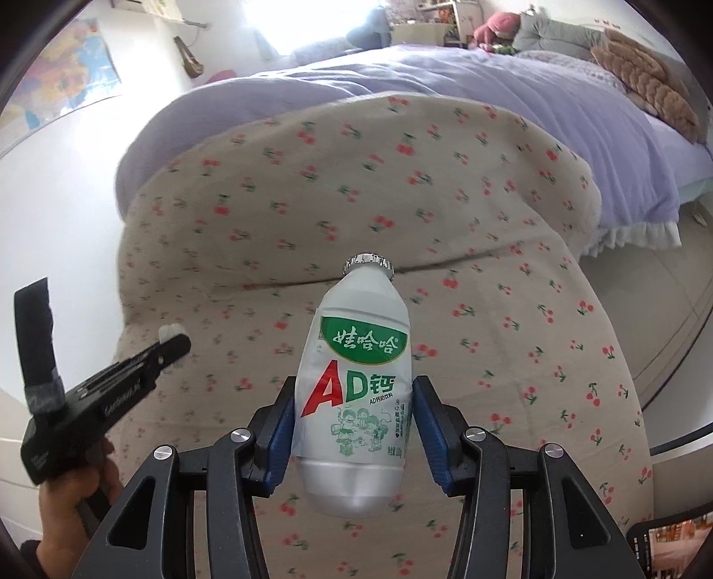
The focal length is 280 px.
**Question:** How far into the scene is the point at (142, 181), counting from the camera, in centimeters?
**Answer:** Maybe 18.6 cm.

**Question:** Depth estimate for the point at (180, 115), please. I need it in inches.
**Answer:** Maybe 6.5 in.

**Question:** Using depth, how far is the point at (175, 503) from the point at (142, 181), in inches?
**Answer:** About 11.1 in, straight-line.

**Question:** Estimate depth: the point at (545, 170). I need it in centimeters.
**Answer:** Close to 19.4 cm.

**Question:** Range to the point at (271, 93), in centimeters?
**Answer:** Depth: 17.6 cm.

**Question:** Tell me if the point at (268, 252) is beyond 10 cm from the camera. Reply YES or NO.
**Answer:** YES

